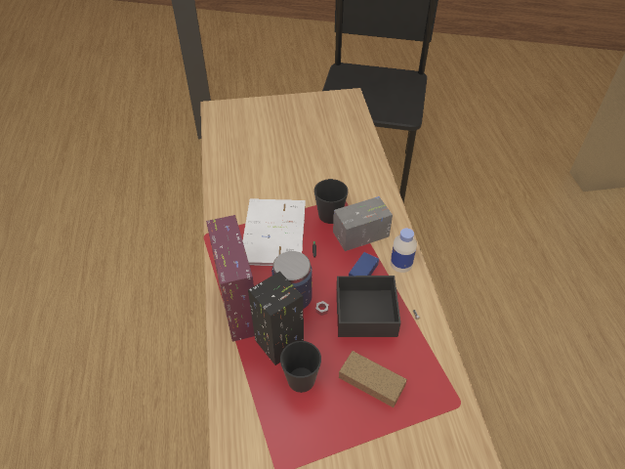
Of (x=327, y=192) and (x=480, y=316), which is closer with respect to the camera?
(x=327, y=192)

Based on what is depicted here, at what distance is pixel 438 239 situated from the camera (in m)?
2.403

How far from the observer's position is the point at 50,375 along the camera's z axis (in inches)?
77.34

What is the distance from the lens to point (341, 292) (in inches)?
48.09

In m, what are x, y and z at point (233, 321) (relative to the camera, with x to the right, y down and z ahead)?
(-0.157, 0.174, 1.089)

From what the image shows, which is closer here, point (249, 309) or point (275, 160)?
point (249, 309)

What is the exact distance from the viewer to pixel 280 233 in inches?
52.39

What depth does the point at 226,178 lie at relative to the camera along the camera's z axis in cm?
148.2

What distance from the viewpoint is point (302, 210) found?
4.535ft

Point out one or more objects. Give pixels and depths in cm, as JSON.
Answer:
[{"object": "cup", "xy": [329, 193], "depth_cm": 137.5}, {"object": "box", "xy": [372, 378], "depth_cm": 105.5}, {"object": "book", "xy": [272, 230], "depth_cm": 133.7}, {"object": "block", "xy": [364, 265], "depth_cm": 124.7}]

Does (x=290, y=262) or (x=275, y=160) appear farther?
(x=275, y=160)

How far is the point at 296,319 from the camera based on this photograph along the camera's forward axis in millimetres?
1038

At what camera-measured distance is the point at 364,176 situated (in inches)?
58.59

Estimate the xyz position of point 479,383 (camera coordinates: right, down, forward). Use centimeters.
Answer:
(59.6, 53.0, 194.6)

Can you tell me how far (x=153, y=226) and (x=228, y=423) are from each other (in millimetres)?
1583

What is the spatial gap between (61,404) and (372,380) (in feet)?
4.365

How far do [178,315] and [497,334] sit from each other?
1.232 metres

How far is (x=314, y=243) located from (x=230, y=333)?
0.318 meters
